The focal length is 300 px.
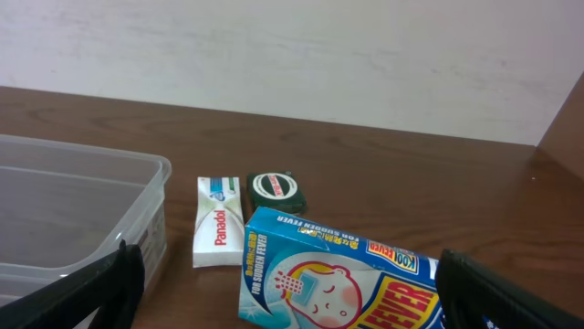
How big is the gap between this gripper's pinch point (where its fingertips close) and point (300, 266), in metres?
0.115

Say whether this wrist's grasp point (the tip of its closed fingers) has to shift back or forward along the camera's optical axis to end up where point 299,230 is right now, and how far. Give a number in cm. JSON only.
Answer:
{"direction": "forward", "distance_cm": 10.5}

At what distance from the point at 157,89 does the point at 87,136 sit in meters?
0.169

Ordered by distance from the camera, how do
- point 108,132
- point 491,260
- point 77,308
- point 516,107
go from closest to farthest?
1. point 77,308
2. point 491,260
3. point 108,132
4. point 516,107

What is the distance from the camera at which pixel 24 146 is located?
10.36 inches

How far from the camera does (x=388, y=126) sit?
621 mm

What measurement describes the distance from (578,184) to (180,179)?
65.0 centimetres

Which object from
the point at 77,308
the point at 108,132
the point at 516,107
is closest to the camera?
the point at 77,308

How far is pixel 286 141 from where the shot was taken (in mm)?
527

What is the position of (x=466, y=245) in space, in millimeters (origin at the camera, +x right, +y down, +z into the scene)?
(209, 97, 346)

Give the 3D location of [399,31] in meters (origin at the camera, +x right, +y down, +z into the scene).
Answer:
(0.197, -0.236, 0.527)

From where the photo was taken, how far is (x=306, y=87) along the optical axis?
22.98 inches

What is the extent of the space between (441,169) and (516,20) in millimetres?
296

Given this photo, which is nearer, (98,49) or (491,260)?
(491,260)

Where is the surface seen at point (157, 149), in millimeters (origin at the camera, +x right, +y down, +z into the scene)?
(-207, -22, 464)

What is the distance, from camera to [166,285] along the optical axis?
0.268 m

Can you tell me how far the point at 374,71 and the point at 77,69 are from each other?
1.904ft

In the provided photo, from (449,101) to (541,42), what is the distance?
0.574 ft

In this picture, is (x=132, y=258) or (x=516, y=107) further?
(x=516, y=107)

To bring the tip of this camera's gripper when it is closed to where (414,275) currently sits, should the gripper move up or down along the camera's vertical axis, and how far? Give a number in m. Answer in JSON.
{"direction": "down", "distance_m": 0.033}

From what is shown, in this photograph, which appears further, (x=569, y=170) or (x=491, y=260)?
(x=569, y=170)

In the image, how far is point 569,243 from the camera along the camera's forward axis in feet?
1.206

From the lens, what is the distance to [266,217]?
21.0 cm

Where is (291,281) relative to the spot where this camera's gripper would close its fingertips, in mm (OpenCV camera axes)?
(2, 50, 117)

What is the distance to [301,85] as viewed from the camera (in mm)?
582

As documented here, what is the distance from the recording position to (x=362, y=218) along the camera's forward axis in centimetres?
37.1

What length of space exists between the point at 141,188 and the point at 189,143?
21.9 cm
